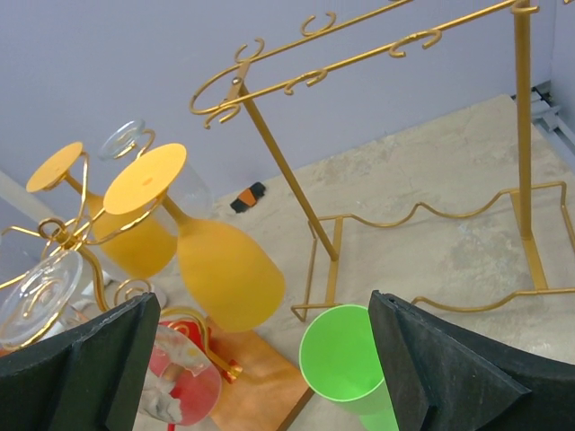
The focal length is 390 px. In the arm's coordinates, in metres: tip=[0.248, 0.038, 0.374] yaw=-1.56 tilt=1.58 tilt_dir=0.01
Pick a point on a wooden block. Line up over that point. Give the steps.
Wooden block: pixel (263, 400)
Going straight down, the gripper lands: below the picture
Gap right in the picture ≈ -0.179 m
Gap up in the picture ≈ 0.091 m
Picture right, in the arm's axes = (cos(yaw), sin(yaw)) = (cos(-1.56), sin(-1.56)) = (0.011, -1.000)
Picture up, in the arm's axes = (-sin(yaw), cos(yaw)) = (1.000, 0.011)
Move = gap right * picture right + gap up * picture up = -0.179 * (0.011, -1.000) + 0.091 * (1.000, 0.011) = (0.089, 0.180) m
Goal = tip + move = (0.248, 0.038) + (0.089, 0.180) = (0.337, 0.218) m
Distance to move = sqrt(0.089^2 + 0.180^2) = 0.201 m
Lined up already (within 0.02 m)? 0.201 >= 0.02, so no
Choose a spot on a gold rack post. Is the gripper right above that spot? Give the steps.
Gold rack post: pixel (239, 98)
Going straight down, the gripper lands: below the picture
Gap right in the picture ≈ -0.040 m
Gap up in the picture ≈ 0.220 m
Picture right, in the arm's axes = (cos(yaw), sin(yaw)) = (cos(-1.56), sin(-1.56)) = (0.011, -1.000)
Picture up, in the arm's axes = (-sin(yaw), cos(yaw)) = (1.000, 0.011)
Move = gap right * picture right + gap up * picture up = -0.040 * (0.011, -1.000) + 0.220 * (1.000, 0.011) = (0.220, 0.042) m
Goal = tip + move = (0.248, 0.038) + (0.220, 0.042) = (0.468, 0.080) m
Distance to move = sqrt(0.220^2 + 0.042^2) = 0.224 m
Lined up (within 0.02 m)? 0.224 >= 0.02, so no
